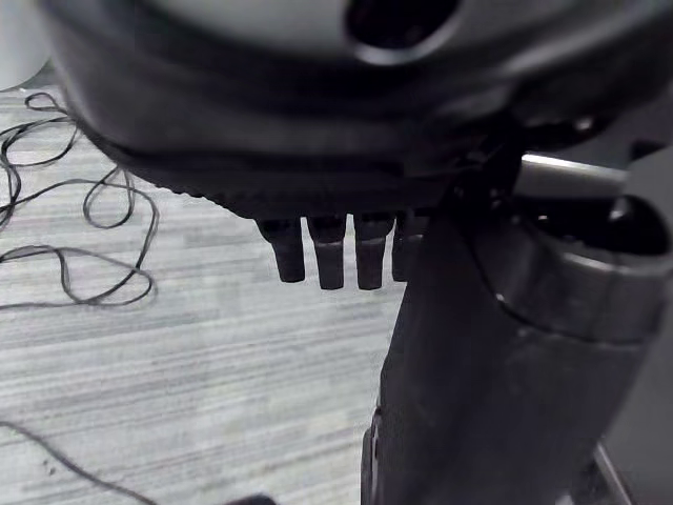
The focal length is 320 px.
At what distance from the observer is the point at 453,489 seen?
2.72 inches

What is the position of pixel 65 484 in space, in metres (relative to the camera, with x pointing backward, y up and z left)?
(-0.441, -0.313, 0.411)

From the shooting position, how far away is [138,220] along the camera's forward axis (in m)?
0.673

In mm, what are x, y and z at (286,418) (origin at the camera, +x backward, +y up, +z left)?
(-549, -265, 116)

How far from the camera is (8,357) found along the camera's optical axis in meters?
0.499

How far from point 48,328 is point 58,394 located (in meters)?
0.117

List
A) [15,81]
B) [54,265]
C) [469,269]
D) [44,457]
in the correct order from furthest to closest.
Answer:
[15,81], [54,265], [44,457], [469,269]

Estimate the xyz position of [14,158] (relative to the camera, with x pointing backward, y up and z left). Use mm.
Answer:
(-672, 232, 738)

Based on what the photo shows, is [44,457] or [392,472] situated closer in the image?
[392,472]

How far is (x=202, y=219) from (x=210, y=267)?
0.126 metres

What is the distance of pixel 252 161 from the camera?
61 millimetres

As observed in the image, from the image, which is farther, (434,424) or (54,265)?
(54,265)

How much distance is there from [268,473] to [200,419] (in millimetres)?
142

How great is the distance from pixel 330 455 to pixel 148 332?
1.267ft

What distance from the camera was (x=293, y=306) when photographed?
2.144 ft

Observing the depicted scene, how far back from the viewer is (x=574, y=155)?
0.150 ft

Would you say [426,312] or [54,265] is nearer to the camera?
[426,312]

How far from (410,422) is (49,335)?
27.78 inches

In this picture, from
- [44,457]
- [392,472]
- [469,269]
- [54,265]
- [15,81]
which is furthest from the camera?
[15,81]

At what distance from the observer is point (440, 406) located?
62mm

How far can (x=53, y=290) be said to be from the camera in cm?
56.8

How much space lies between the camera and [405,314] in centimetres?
7.2

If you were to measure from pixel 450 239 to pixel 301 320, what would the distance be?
2.002ft
